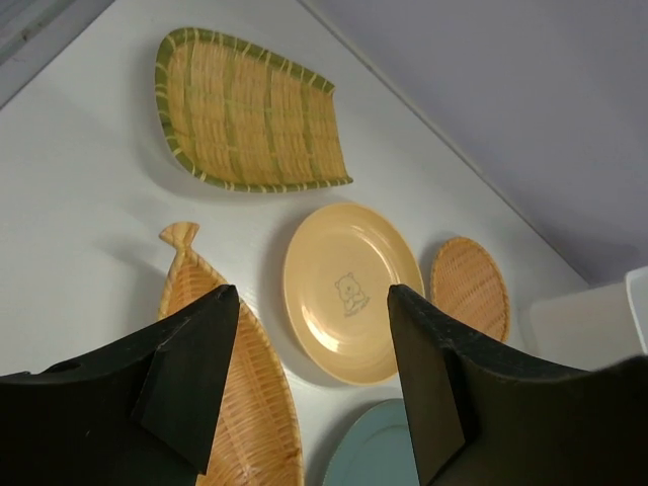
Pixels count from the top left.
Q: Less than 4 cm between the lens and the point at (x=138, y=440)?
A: no
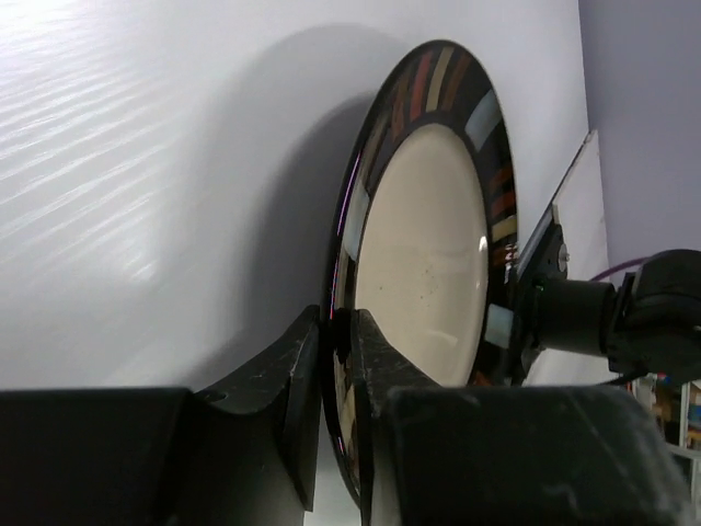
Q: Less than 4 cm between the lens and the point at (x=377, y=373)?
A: no
